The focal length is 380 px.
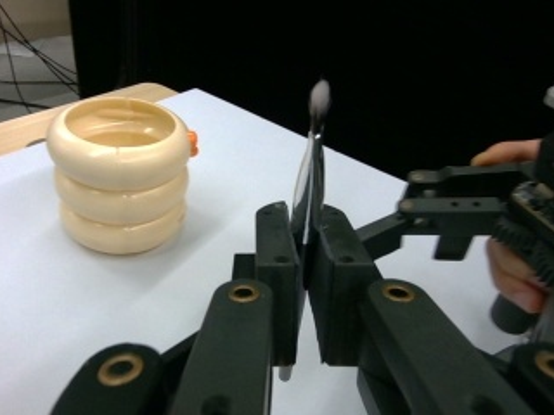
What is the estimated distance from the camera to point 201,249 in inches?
12.99

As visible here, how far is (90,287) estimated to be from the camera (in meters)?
0.275

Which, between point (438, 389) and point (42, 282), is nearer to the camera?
point (438, 389)

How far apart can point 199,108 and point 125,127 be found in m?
0.239

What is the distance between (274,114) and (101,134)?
86.9 centimetres

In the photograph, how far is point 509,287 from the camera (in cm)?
21.9

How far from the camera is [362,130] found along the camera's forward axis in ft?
3.304

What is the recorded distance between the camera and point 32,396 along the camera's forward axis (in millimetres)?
210

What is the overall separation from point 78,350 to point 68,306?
0.119 ft

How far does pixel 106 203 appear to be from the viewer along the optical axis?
263mm

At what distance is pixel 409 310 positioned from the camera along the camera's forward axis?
0.062 metres

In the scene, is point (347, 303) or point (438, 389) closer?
point (438, 389)

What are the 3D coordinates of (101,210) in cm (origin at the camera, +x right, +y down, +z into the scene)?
(-12.6, 0.2, 26.6)

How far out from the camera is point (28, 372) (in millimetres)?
220

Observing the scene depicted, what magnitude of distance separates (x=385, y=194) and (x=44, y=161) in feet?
1.248

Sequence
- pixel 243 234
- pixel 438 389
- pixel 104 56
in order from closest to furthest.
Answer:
1. pixel 438 389
2. pixel 243 234
3. pixel 104 56

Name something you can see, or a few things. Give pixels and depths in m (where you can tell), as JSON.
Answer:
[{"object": "brush", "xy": [319, 97]}, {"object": "holder", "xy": [122, 173], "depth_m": 0.249}]

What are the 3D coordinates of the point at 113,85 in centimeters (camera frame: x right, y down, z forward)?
(-63.6, -47.5, 143.8)
